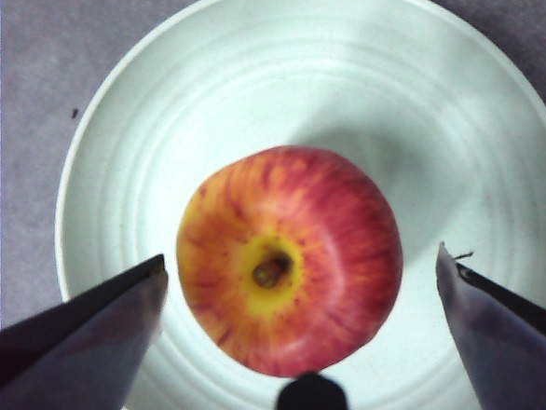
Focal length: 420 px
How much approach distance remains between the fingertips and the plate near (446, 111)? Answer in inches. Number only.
2.3
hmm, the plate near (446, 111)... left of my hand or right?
right
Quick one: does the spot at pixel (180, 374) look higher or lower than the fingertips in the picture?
lower
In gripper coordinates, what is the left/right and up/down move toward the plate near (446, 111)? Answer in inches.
right by 2.3, then up by 1.5
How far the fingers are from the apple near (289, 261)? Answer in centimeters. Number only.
0.9
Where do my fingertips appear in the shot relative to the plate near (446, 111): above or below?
below
